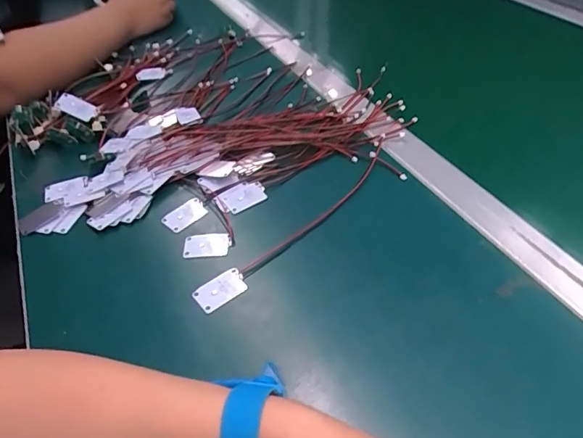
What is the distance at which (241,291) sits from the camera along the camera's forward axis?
350 millimetres

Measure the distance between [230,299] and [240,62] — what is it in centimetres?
39.0

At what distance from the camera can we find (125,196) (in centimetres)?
42.1

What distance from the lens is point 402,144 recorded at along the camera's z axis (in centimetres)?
47.6

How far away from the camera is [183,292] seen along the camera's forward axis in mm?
350

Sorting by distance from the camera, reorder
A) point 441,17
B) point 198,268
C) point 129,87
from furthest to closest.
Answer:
point 441,17
point 129,87
point 198,268

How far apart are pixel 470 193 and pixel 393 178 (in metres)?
0.069

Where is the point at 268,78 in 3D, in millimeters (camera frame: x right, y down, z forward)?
(-29, -177, 582)

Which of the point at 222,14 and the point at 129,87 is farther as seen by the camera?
the point at 222,14

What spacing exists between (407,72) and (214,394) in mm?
746

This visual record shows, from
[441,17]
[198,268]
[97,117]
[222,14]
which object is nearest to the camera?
[198,268]

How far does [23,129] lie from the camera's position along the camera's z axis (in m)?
0.505

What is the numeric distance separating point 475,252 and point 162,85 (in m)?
0.432

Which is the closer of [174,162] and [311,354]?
[311,354]

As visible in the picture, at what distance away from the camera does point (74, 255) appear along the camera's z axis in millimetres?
388

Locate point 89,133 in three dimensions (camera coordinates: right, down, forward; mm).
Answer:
(-215, -91, 491)

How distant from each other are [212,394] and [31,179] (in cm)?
33.9

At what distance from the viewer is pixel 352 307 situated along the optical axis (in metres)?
0.328

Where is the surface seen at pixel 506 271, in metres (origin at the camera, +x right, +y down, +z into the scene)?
(0.162, 0.040, 0.348)

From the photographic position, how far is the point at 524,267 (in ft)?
1.148

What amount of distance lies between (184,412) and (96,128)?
0.365m

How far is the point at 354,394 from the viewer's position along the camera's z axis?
0.931ft

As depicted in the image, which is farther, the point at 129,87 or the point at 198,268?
the point at 129,87
